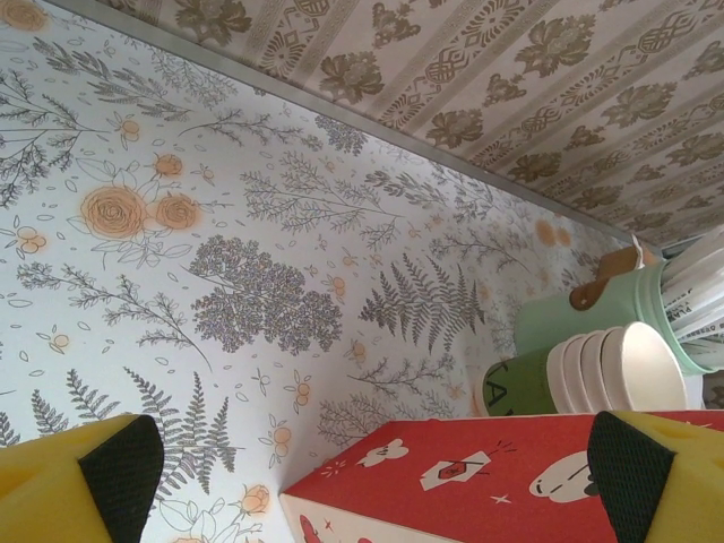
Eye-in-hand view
Q1. Point (184, 20): how much farther than point (148, 388)?
A1. 0.103m.

Q2. Point (458, 317): how much farther than point (360, 379)?
A2. 0.084m.

Q3. Point (665, 127): how much farther than point (580, 302)?
A3. 0.073m.

Q4. what depth is point (59, 442) at
A4. 0.078m.

